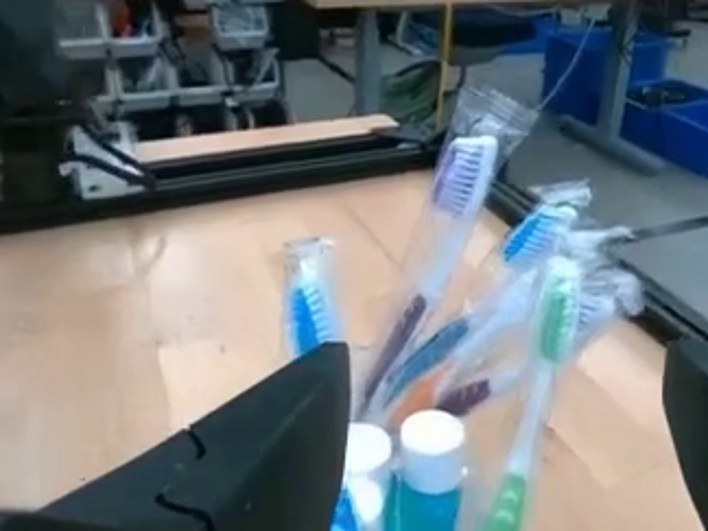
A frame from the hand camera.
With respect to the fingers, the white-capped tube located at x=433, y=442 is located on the left.
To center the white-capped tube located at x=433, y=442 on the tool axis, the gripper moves 0.012 m left and 0.094 m down.
